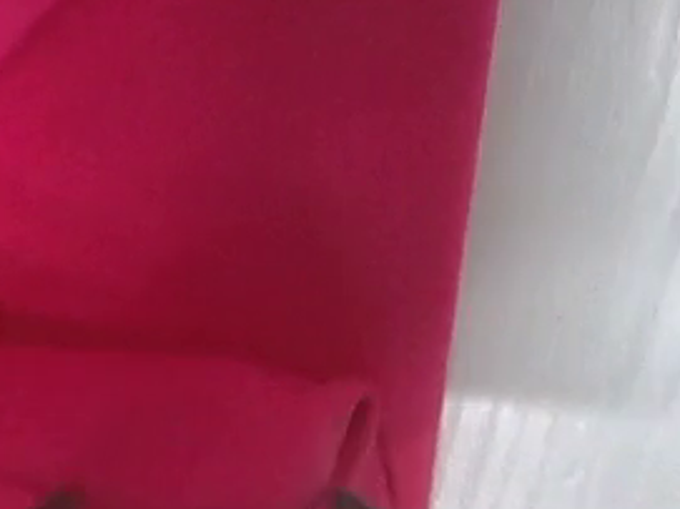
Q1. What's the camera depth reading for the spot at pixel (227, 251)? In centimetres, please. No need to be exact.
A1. Estimated at 15 cm.

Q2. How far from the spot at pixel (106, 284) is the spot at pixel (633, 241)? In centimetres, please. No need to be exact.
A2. The distance is about 8 cm.

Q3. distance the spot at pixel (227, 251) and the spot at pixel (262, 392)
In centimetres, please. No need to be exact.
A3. Just about 2 cm.

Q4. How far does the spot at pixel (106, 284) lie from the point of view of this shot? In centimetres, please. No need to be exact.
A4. Maybe 16 cm.

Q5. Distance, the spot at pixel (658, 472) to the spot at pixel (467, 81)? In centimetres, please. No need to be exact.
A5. That's roughly 7 cm.

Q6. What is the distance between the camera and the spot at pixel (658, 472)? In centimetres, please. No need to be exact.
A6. Estimated at 16 cm.

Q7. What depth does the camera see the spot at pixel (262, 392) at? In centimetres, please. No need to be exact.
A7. Maybe 15 cm.

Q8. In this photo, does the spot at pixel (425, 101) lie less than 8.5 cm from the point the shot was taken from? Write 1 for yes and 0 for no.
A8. 0

